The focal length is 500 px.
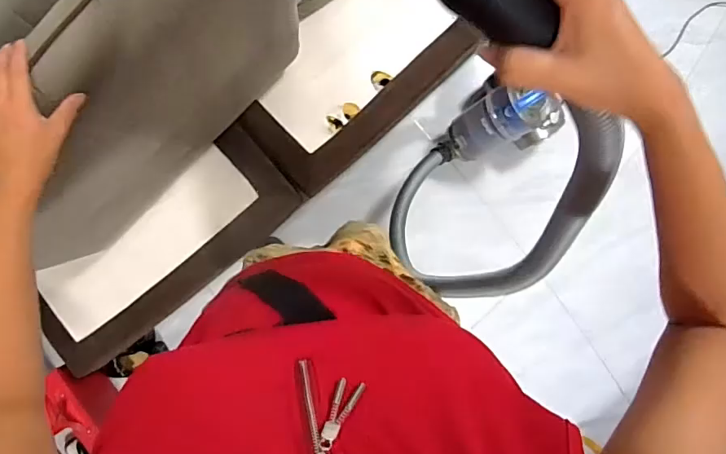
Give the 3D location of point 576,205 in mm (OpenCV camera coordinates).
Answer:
(226, -15, 492)

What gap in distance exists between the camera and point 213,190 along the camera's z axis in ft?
3.801

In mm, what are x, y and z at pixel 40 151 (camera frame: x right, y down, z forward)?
(-311, -67, 411)

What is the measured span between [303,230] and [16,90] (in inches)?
37.54

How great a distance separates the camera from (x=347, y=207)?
4.491 ft

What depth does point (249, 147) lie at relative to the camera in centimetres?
121.1

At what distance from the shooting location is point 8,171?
1.252ft

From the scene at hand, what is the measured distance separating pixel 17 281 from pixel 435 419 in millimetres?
367

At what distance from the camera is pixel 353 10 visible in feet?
3.973

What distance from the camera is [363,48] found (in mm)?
1217

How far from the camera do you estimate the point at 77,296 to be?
1183 millimetres

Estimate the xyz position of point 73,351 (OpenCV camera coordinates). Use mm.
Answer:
(-747, 362, 1155)

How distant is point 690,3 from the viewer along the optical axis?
1.554m

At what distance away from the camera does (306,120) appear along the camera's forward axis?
119.7cm

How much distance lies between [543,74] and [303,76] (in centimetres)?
103.3
